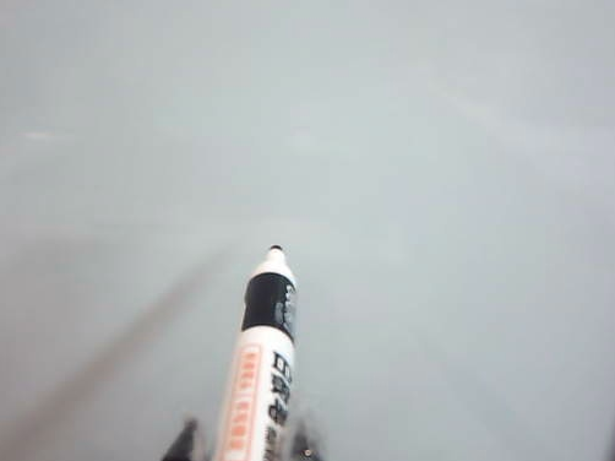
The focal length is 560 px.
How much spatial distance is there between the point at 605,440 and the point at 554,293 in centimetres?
8.5

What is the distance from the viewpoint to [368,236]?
0.804ft

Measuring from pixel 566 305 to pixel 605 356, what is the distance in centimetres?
3.3

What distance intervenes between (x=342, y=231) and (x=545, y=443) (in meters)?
0.149

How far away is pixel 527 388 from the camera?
269mm

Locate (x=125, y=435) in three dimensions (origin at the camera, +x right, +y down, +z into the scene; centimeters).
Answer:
(-9.1, 10.3, 28.2)

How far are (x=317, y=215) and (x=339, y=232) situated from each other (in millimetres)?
12

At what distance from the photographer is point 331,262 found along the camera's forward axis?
0.250 meters

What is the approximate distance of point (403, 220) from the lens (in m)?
0.242

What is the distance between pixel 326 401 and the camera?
0.910 feet

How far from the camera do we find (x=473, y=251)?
0.246 m

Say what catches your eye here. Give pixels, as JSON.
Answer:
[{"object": "pen", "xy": [257, 386]}]

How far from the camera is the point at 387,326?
26.1 cm

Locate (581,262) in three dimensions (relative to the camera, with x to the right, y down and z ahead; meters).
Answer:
(0.118, 0.014, 0.244)

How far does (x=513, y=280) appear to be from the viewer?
249mm
